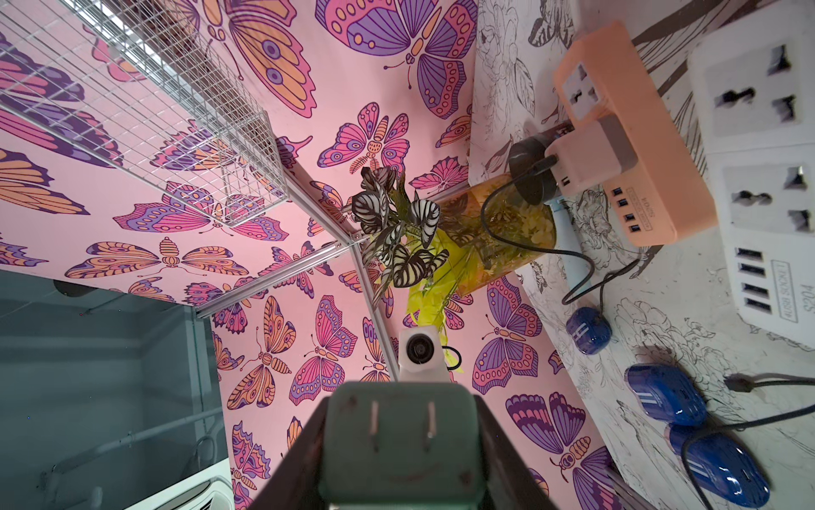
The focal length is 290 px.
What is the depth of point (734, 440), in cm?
26.1
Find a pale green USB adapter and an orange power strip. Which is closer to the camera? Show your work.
Pale green USB adapter: at (402, 449), depth: about 7.3 cm
Orange power strip: at (635, 131), depth: about 20.4 cm
Depths: 7.3 < 20.4
Closer: pale green USB adapter
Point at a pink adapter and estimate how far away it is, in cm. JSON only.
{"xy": [591, 149], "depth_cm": 20.6}
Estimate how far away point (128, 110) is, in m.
0.390
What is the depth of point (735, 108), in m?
0.140
